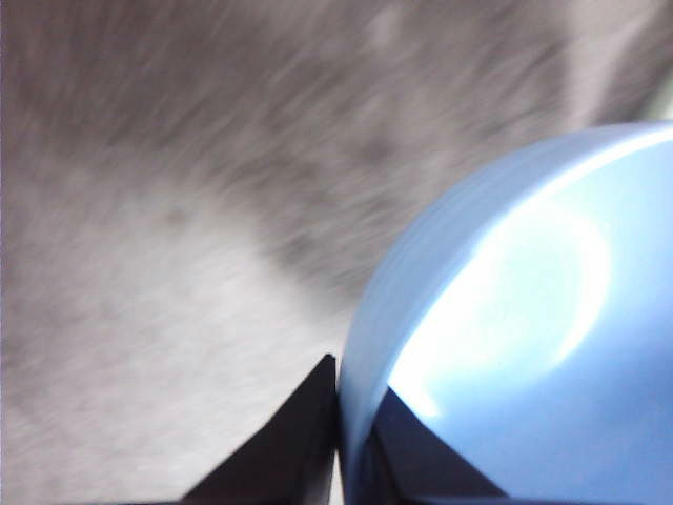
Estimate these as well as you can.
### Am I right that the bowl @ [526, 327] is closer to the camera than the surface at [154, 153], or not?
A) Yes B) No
B) No

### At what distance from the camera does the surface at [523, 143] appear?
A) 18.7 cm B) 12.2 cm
A) 18.7 cm

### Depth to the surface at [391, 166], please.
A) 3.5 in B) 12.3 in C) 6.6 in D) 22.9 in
C) 6.6 in

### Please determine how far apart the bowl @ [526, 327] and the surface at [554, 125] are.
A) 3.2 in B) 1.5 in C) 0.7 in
A) 3.2 in

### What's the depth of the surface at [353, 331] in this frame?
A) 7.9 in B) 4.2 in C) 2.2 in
B) 4.2 in

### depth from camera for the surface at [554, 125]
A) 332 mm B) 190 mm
B) 190 mm

